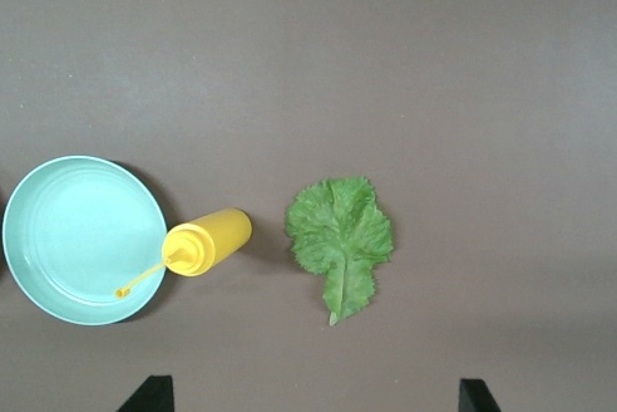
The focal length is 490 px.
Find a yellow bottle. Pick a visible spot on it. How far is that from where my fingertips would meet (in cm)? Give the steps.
Where the fingertips would meet: at (321, 390), depth ≈ 16.4 cm
Yellow bottle: at (195, 245), depth ≈ 41.7 cm
Forward = object depth - fingertip depth = 41.7 - 16.4 = 25.3 cm
Right of the fingertips ≈ -12.5 cm
Down from the fingertips ≈ -3.2 cm
Total distance = √(forward² + right² + down²) = √(25.3² + (-12.5)² + (-3.2)²) = 28.4 cm
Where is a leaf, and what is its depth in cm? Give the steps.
Position in the image: (340, 230)
Opposite edges: (315, 185), (370, 295)
Apparent span = √((370 - 315)² + (295 - 185)²) = 123 px
Actual span ≈ 14.1 cm
Depth = focal length · actual span / apparent span = 490 · 14.1 / 123 = 56.2 cm
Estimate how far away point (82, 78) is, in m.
0.560
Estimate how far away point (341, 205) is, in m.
0.542
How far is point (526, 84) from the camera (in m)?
0.528
